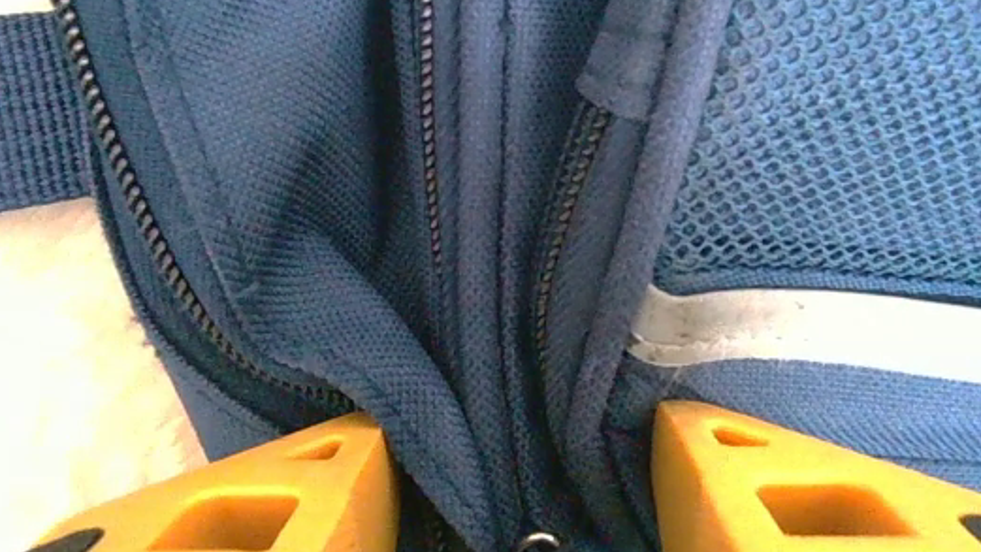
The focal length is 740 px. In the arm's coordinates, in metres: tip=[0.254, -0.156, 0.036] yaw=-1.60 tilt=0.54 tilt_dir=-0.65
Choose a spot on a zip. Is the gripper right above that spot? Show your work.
Zip: pixel (326, 400)
Where the gripper would land: (513, 431)
Offset right in the image ≈ -0.024 m
Offset up in the image ≈ 0.004 m
Image right, in the arm's axes = (cos(yaw), sin(yaw)) = (cos(-1.60), sin(-1.60)) = (-0.029, -1.000)
Image up, in the arm's axes = (-sin(yaw), cos(yaw)) = (1.000, -0.029)
Move = offset right · image right + offset up · image up = -0.024 · (-0.029, -1.000) + 0.004 · (1.000, -0.029) = (0.005, 0.024) m
Goal = tip + move = (0.254, -0.156) + (0.005, 0.024) = (0.259, -0.132) m
Distance to move = √(0.005² + 0.024²) = 0.025 m
Lined up (within 0.02 m)? 0.025 ≥ 0.02, so no
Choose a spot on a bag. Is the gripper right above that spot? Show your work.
Bag: pixel (535, 81)
Where the gripper would land: (513, 431)
Offset right in the image ≈ 0.001 m
Offset up in the image ≈ 0.046 m
Image right, in the arm's axes = (cos(yaw), sin(yaw)) = (cos(-1.60), sin(-1.60)) = (-0.029, -1.000)
Image up, in the arm's axes = (-sin(yaw), cos(yaw)) = (1.000, -0.029)
Move = offset right · image right + offset up · image up = 0.001 · (-0.029, -1.000) + 0.046 · (1.000, -0.029) = (0.046, -0.002) m
Goal = tip + move = (0.254, -0.156) + (0.046, -0.002) = (0.300, -0.158) m
Distance to move = √(0.046² + (-0.002)²) = 0.046 m
Lined up (within 0.02 m)? 0.046 ≥ 0.02, so no
